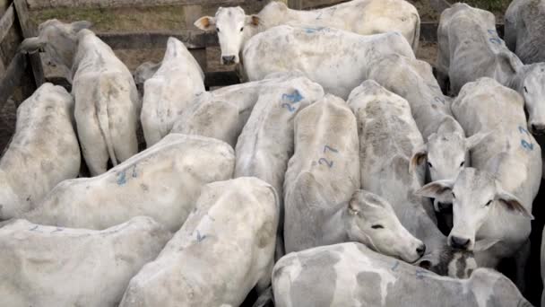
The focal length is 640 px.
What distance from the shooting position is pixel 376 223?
13.1ft

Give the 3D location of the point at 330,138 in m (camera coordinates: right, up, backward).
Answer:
(0.45, 0.11, -4.91)

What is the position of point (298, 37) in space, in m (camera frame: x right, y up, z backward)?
(0.26, 1.18, -6.49)

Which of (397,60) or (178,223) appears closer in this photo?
(178,223)

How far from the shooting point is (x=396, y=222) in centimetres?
401

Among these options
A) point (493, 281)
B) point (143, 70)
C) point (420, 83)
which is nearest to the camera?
point (493, 281)

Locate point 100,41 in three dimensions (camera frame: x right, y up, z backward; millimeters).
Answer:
(-1852, 1204, -6879)

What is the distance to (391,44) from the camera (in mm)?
6219

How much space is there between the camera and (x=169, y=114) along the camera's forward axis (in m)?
5.71

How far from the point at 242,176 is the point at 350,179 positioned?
81cm

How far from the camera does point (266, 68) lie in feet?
21.0

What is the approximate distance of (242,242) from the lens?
13.3 ft

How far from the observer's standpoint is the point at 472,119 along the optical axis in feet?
17.1

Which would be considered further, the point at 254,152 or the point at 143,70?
the point at 143,70

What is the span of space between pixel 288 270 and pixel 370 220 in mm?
643

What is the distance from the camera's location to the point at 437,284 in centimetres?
365

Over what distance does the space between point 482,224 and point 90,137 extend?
335 centimetres

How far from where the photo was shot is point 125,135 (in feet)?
18.6

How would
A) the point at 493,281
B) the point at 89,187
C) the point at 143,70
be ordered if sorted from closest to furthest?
1. the point at 493,281
2. the point at 89,187
3. the point at 143,70

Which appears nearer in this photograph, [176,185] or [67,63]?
[176,185]

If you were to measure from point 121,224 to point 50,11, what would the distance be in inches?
313

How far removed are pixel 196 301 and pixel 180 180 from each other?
123cm

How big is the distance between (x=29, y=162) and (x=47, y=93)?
99 centimetres
